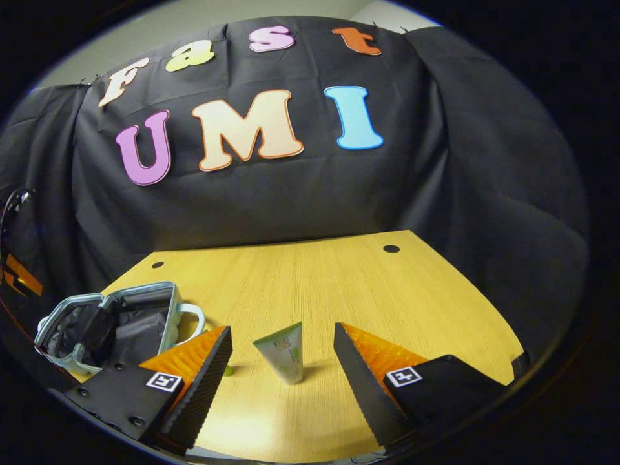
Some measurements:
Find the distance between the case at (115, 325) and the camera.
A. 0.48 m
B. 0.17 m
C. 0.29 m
C
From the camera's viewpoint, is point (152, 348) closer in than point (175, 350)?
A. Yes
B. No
B
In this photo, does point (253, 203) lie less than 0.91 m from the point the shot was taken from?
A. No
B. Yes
B
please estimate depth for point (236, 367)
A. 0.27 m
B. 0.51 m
A
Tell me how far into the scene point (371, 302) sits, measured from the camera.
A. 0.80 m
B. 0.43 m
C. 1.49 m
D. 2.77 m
B
